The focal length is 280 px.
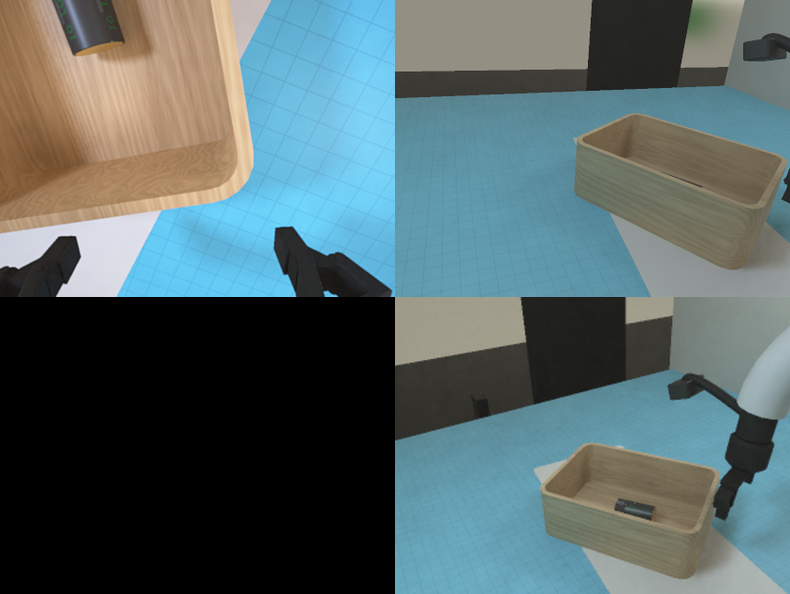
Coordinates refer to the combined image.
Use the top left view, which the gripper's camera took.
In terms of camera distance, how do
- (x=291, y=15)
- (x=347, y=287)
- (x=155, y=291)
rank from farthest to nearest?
1. (x=155, y=291)
2. (x=291, y=15)
3. (x=347, y=287)

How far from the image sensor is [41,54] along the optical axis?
0.194 metres

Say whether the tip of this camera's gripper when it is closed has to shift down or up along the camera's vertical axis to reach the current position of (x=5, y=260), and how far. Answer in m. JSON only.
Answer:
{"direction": "down", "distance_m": 0.053}

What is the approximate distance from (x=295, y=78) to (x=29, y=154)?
201mm

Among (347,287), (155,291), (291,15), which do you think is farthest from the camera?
(155,291)

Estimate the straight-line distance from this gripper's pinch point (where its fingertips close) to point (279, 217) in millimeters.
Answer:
102

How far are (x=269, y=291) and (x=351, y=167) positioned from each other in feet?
0.422

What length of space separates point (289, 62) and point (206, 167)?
3.67 inches

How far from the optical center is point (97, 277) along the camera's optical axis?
255mm

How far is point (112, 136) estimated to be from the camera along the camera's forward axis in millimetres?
208

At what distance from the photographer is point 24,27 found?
189 mm

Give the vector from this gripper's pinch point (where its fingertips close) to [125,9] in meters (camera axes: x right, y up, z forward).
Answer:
(-0.035, 0.143, 0.026)

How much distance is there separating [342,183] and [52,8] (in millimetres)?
238

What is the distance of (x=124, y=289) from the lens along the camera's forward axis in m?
0.257

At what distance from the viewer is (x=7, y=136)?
19.2cm

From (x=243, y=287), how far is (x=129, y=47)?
0.217 meters

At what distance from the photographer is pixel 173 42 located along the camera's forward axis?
184mm

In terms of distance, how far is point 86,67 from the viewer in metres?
0.194

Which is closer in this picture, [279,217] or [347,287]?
[347,287]

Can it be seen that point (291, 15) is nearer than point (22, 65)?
Yes

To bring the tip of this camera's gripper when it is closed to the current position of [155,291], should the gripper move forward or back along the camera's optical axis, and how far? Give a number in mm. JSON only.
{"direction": "forward", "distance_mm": 101}

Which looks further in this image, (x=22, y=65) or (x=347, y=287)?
(x=22, y=65)

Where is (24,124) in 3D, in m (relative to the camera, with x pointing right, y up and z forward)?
(-0.131, 0.018, 0.209)

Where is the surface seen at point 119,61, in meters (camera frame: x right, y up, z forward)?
(-0.053, 0.060, 0.191)

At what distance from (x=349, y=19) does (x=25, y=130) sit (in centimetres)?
23.8

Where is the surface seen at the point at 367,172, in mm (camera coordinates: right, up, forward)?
(125, -18, 203)

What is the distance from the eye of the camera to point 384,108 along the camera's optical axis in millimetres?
188
